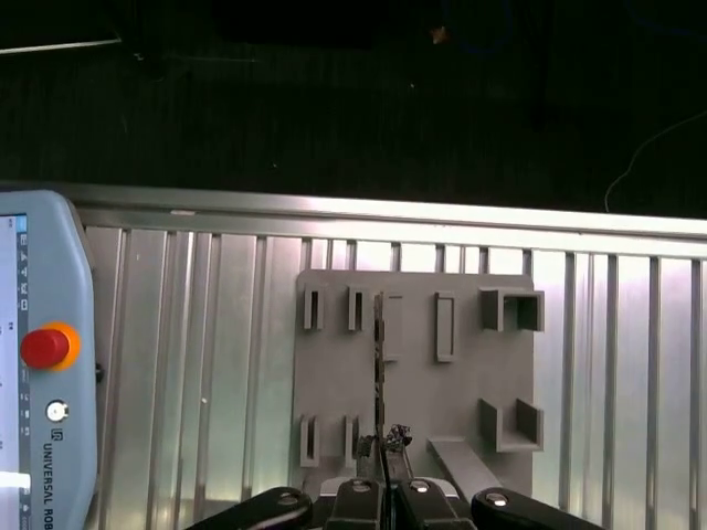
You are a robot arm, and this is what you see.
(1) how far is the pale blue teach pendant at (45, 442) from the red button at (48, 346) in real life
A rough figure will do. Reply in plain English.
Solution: Straight line: 8 centimetres.
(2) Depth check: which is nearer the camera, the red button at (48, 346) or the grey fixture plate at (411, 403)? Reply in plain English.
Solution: The red button is closer to the camera.
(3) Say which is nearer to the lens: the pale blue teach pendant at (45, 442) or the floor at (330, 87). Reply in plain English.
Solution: That would be the pale blue teach pendant.
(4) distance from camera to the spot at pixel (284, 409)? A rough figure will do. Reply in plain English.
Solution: Roughly 38 centimetres from the viewpoint.
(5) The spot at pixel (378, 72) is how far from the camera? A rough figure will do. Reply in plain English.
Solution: 121 centimetres, roughly.
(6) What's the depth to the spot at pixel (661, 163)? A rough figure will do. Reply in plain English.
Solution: Estimated at 122 centimetres.
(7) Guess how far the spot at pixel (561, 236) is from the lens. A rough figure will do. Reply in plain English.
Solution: Maybe 39 centimetres.
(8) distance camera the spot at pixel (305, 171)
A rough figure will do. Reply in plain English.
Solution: Its depth is about 118 centimetres.
